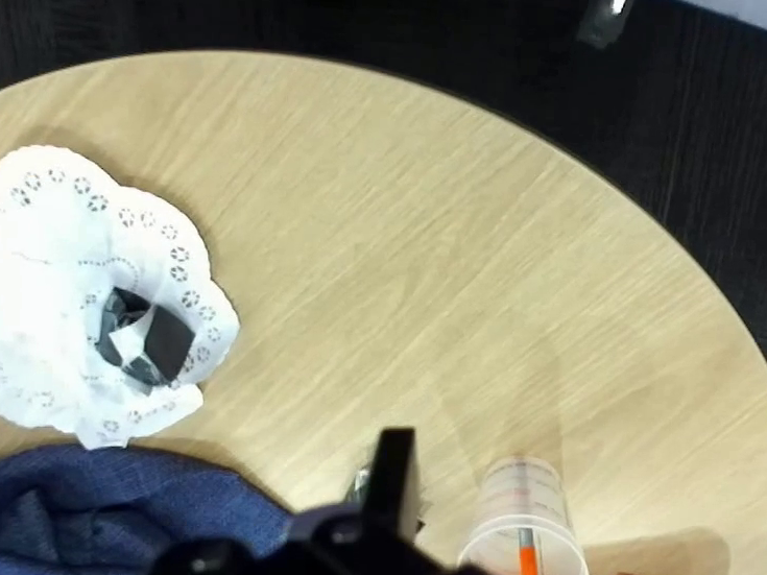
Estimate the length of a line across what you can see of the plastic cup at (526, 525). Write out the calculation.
Physical span: about 8.8 cm
Edge pixels: (479, 499), (583, 558)
Span in the image = sqrt((583 - 479)^2 + (558 - 499)^2) = 120 px
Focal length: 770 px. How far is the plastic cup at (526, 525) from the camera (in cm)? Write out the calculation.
Distance = focal length * physical span / span in the image = 770 * 8.8 / 120 = 56.5 cm
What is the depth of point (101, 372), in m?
0.577
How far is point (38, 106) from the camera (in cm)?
50.3
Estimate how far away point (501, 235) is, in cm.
53.6
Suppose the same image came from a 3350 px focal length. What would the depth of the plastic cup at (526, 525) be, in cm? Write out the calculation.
Distance = focal length * physical span / span in the image = 3350 * 8.8 / 120 = 245.7 cm
